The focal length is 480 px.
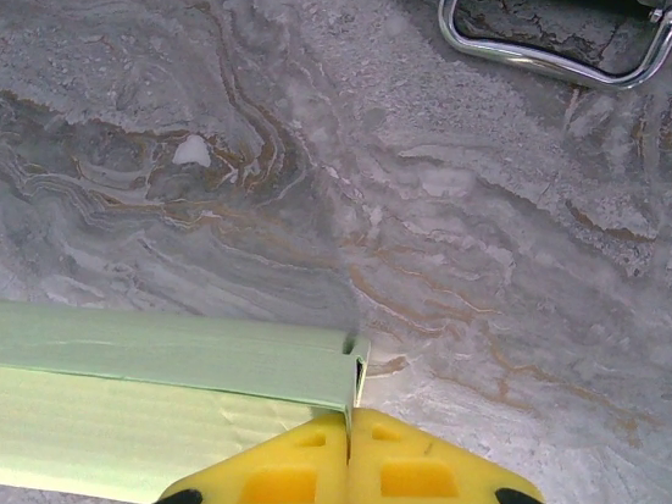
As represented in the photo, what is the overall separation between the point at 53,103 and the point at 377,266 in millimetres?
213

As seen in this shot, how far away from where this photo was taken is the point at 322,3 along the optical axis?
0.864 ft

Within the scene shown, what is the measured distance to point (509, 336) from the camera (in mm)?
207

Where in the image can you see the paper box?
(135, 355)

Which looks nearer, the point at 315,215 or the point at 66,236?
the point at 315,215

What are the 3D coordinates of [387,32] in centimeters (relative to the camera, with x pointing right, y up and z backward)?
(2.7, 11.6, -25.2)

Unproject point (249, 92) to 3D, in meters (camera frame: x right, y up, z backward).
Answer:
(-0.047, 0.086, -0.258)

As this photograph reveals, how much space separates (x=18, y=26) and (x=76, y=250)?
0.514 feet

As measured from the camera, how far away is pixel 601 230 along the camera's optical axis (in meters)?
0.210

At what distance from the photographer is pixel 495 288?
0.697ft

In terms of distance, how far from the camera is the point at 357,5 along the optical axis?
0.850 feet

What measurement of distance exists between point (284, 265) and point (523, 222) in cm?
11.4

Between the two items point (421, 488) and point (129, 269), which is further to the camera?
point (129, 269)

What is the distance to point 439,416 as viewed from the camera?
0.668 ft

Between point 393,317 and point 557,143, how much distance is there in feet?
0.372

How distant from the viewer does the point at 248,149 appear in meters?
0.250

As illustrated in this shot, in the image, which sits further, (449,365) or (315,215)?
(315,215)

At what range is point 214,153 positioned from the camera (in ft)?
0.829
